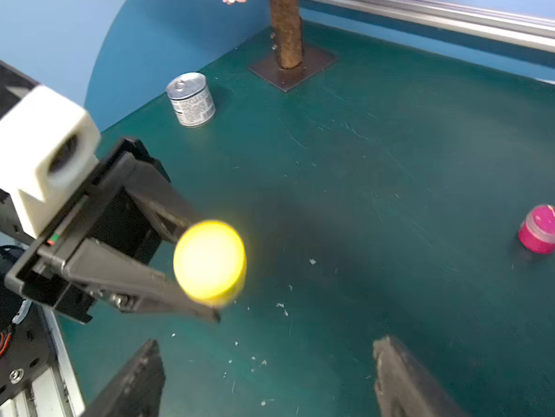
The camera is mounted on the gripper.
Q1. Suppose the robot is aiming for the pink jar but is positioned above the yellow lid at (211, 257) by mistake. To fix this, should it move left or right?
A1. right

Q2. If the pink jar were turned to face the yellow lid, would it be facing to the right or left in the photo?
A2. left

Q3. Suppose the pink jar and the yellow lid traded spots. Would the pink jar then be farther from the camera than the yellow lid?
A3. no

